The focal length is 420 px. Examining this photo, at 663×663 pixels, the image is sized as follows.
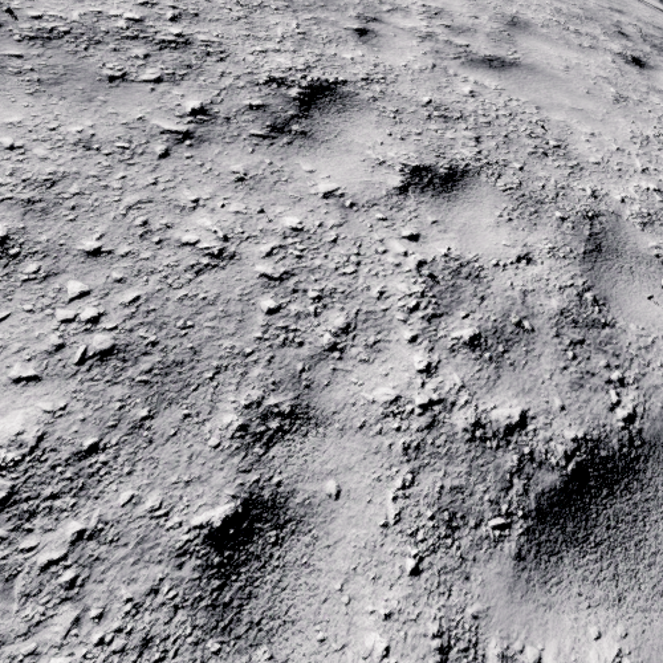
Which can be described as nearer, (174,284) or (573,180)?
(174,284)

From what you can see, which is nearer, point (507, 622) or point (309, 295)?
point (507, 622)

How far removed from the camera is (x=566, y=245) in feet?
8.47

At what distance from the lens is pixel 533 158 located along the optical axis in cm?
312

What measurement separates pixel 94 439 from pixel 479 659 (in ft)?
4.58

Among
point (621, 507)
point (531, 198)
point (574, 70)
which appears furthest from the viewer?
point (574, 70)

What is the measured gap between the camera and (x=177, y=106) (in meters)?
2.51

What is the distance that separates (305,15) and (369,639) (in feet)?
14.4

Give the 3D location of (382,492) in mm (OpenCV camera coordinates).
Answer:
(186, 574, 1517)

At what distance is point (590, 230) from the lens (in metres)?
2.74

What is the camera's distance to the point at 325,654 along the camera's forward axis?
1.23 m

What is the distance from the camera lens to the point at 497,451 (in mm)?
1692

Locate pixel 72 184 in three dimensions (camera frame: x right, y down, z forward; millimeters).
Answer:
(-1191, -678, 2021)

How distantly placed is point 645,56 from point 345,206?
23.0ft

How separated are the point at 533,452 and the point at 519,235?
1.41 meters

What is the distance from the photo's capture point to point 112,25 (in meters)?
2.82

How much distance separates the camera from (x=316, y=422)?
162cm

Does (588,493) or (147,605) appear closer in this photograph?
(147,605)

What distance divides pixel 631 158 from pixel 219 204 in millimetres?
3574

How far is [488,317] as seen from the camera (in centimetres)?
210

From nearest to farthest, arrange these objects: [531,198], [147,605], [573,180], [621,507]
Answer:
1. [147,605]
2. [621,507]
3. [531,198]
4. [573,180]

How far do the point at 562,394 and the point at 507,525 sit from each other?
0.72 metres

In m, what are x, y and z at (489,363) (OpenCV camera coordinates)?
(0.74, 0.15, 1.94)
